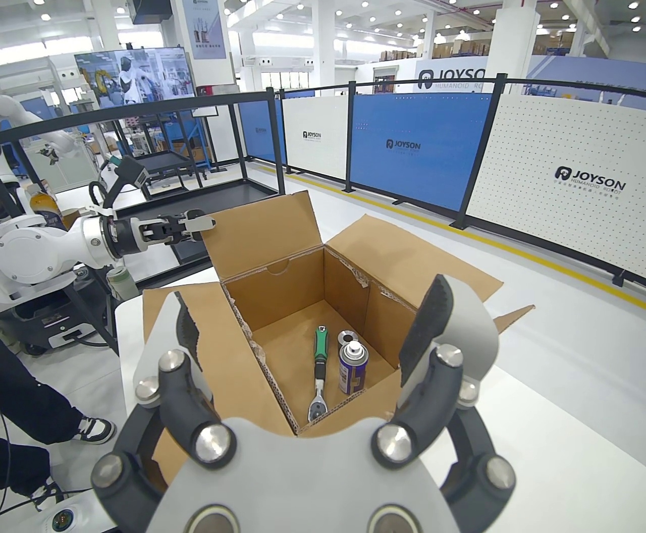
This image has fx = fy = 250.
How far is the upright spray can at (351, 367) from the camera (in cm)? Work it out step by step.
Physical span ~ 3.9 cm
Edges: (340, 367), (366, 367)
Apparent span = 366 - 340 = 26 px
Depth = focal length * physical span / apparent span = 250 * 3.9 / 26 = 37.5 cm
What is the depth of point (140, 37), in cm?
337.1
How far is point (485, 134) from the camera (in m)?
1.867
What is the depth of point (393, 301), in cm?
38.3
